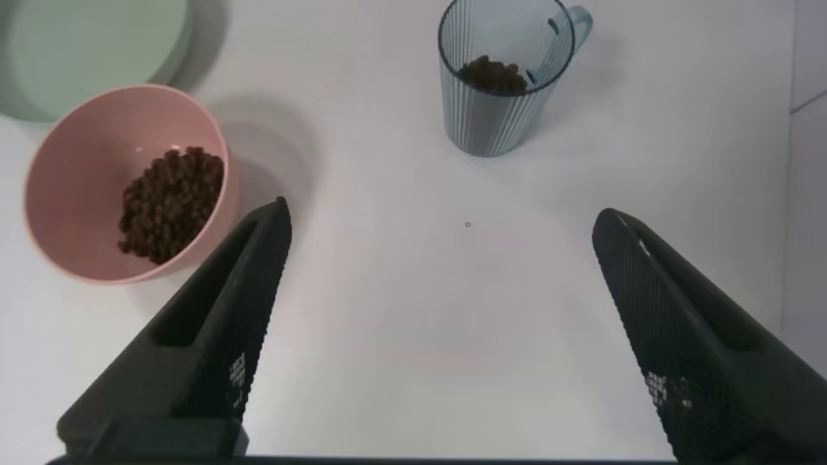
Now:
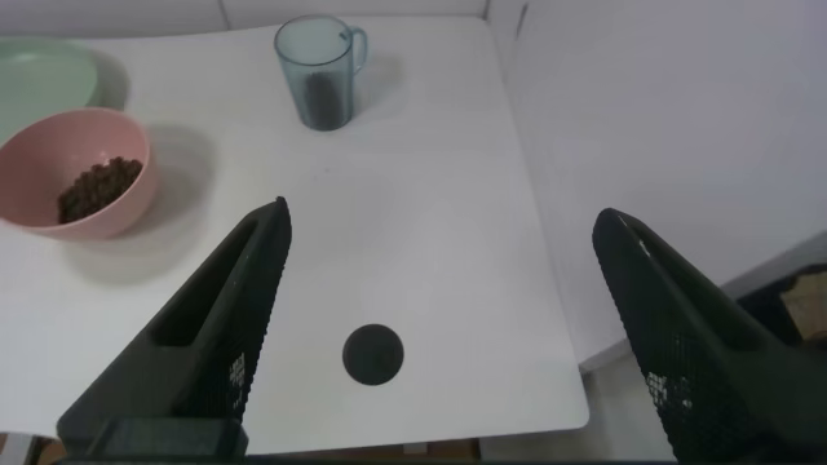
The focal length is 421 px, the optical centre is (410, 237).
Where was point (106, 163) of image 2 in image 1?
[182, 152]
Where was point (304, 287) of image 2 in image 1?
[400, 403]
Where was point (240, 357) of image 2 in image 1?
on the gripper
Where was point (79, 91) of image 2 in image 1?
[164, 23]
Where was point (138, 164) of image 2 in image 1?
[219, 164]
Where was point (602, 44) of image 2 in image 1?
out of view
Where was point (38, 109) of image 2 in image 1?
[115, 43]
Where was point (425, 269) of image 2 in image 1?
[572, 425]
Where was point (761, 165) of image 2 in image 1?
out of view
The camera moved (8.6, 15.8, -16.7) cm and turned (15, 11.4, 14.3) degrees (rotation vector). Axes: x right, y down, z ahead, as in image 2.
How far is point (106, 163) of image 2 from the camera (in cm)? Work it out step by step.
Same point in image 1: (182, 152)
Lens distortion: small
Corrected for the turn = (182, 152) rotated by (-15, -11.4, -14.3) degrees = (57, 337)
Shift in y = 337 - 163 = 174 px
Pixels from centre = 337 - 237 = 100 px
Depth = (focal length × move down - pixels from centre × move ahead) / shift = (421 × 15.8 - 100 × (-16.7)) / 174 = (6651.8 - (-1670)) / 174 = 8321.8 / 174 = 47.8 cm
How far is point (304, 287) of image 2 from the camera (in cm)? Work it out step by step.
Same point in image 1: (400, 403)
Lens distortion: small
Corrected for the turn = (400, 403) rotated by (-15, -11.4, -14.3) degrees = (371, 560)
Shift in y = 560 - 287 = 273 px
Pixels from centre = 560 - 237 = 323 px
Depth = (focal length × move down - pixels from centre × move ahead) / shift = (421 × 15.8 - 323 × (-16.7)) / 273 = (6651.8 - (-5394.1)) / 273 = 12045.9 / 273 = 44.1 cm
